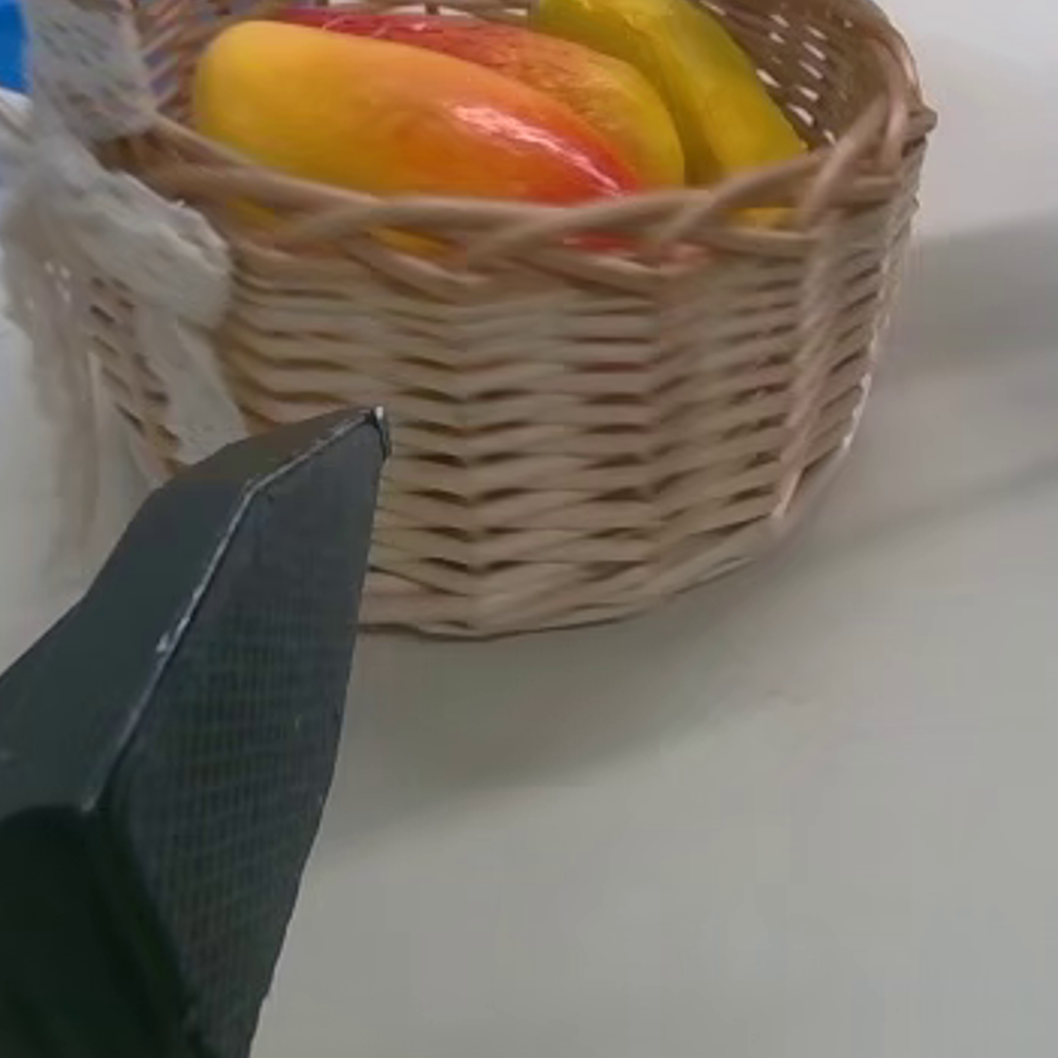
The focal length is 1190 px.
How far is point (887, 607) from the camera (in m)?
0.26
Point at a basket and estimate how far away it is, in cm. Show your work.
Location: (622, 384)
Endpoints: (34, 55), (869, 369)
Apparent size = sqrt((869 - 34)^2 + (369 - 55)^2) = 892 px
True size: about 16.8 cm
Depth = focal length * true size / apparent size = 1190 * 16.8 / 892 = 22.4 cm
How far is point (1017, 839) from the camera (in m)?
0.22
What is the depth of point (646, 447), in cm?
22.2
